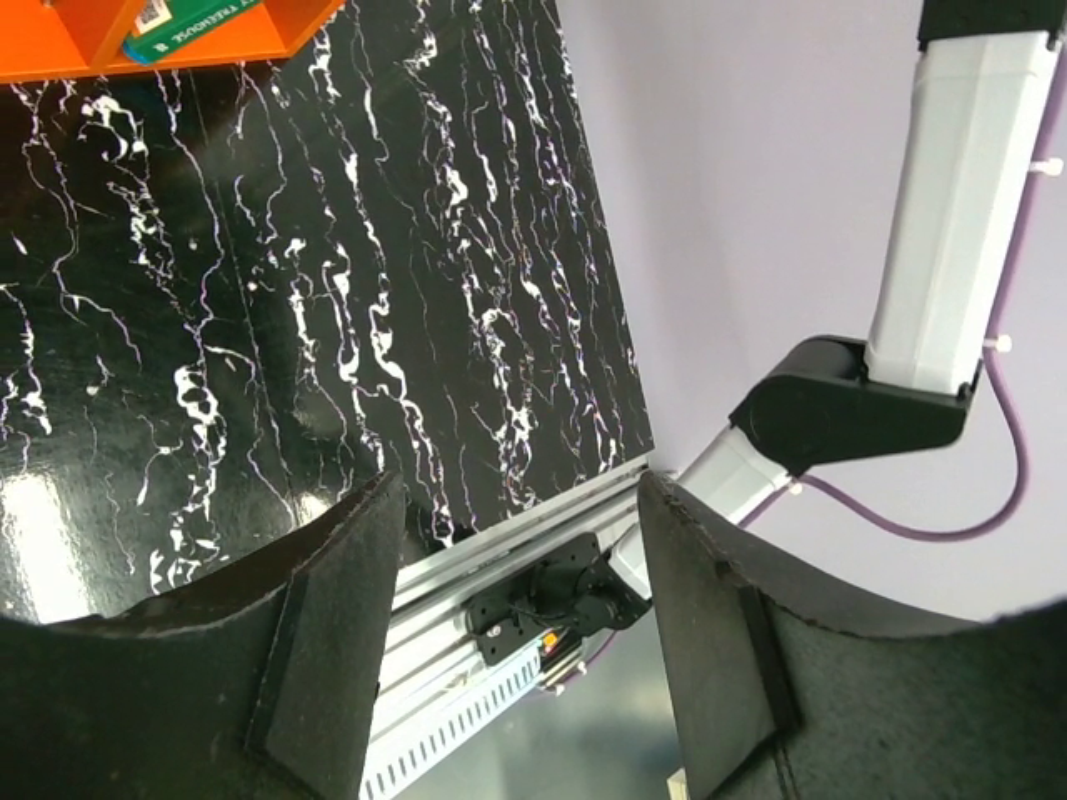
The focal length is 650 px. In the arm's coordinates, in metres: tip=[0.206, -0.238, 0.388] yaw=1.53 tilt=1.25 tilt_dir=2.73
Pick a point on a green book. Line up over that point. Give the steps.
Green book: at (164, 29)
Where the gripper would land: (83, 524)
Offset right in the picture ≈ -0.017 m (measured in the arm's xy plane; from this camera angle, the point appears right of the landing spot)
Offset up in the picture ≈ 0.306 m
Picture right, in the arm's axes = (cos(yaw), sin(yaw)) = (cos(1.53), sin(1.53)) = (0.041, 0.999)
Picture up, in the arm's axes = (-sin(yaw), cos(yaw)) = (-0.999, 0.041)
Move = offset right × picture right + offset up × picture up = -0.017 × (0.041, 0.999) + 0.306 × (-0.999, 0.041) = (-0.306, -0.004) m
New position = tip + move = (0.206, -0.238) + (-0.306, -0.004) = (-0.100, -0.242) m
Distance to move = √((-0.306)² + (-0.004)²) = 0.306 m
Lined up already (within 0.02 m)? 0.306 ≥ 0.02, so no
